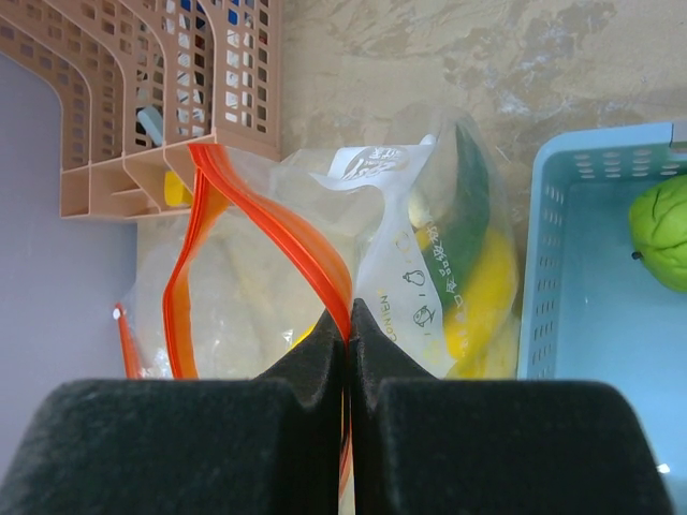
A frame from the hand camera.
Q1. distance camera point (53,133)
Write numbers in words.
A1. fifty-seven centimetres

Q2. distance camera point (563,136)
Write numbers in words.
A2. twenty-three centimetres

Q3. distance camera point (532,476)
Write numbers in words.
A3. three centimetres

Q4. distance camera point (357,83)
Write numbers in words.
A4. forty-one centimetres

Q5. distance camera point (137,168)
Write numbers in words.
A5. forty-nine centimetres

Q6. distance camera point (316,77)
Write numbers in words.
A6. forty-four centimetres

Q7. Does the gap between the lens and point (513,106) exceed 20 centimetres?
A7. yes

Q8. dist point (563,136) to point (316,77)? Write numbers in words.
A8. twenty-nine centimetres

